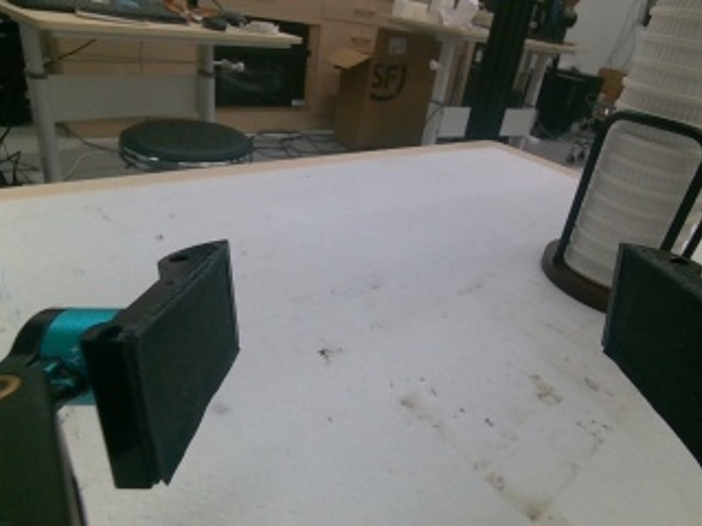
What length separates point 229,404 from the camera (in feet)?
0.695

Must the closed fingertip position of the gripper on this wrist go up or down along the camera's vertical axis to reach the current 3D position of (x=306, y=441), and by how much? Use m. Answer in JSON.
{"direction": "down", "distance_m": 0.067}

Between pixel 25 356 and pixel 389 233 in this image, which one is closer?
pixel 25 356

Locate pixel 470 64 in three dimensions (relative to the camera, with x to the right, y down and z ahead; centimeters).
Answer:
(58.3, -96.6, 227.9)

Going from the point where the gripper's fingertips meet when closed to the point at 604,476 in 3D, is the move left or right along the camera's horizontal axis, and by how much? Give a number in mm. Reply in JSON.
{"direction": "right", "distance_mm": 94}

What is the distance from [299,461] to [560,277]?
0.240m

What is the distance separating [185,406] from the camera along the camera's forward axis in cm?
8.0

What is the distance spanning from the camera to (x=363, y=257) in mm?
343

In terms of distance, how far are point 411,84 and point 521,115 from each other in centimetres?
61.4

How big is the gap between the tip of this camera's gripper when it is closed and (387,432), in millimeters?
116

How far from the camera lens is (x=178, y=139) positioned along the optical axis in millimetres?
1197

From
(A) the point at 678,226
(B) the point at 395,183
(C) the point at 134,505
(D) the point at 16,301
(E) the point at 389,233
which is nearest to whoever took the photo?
(C) the point at 134,505

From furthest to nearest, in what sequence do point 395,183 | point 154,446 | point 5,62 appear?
point 5,62 > point 395,183 > point 154,446

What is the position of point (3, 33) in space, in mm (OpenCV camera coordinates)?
(-1434, -949, 2038)

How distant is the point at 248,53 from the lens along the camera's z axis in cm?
253.2

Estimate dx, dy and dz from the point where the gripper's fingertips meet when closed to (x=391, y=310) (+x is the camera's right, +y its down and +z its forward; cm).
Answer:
(0.9, 2.1, 17.8)

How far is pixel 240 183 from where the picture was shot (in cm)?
43.4

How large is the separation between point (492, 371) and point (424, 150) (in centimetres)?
42.5

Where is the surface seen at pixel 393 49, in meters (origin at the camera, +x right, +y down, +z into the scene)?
(0.223, -1.104, 2.442)

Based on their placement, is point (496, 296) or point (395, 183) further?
point (395, 183)

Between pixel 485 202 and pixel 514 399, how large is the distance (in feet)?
0.922

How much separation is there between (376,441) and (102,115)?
1.849m

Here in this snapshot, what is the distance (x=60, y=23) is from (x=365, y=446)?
131.3cm

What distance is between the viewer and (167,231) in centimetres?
34.1

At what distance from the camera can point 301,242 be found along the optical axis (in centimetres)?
35.3

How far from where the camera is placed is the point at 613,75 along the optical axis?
408.2 centimetres
